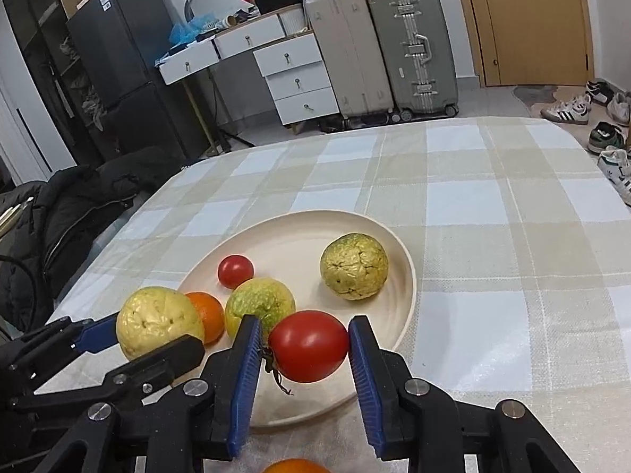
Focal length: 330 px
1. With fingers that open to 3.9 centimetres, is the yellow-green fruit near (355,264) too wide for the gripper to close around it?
yes
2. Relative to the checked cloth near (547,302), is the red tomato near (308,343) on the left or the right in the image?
left
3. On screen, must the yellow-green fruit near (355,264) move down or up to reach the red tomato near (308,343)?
down
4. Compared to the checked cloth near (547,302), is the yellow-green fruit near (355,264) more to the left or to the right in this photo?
left
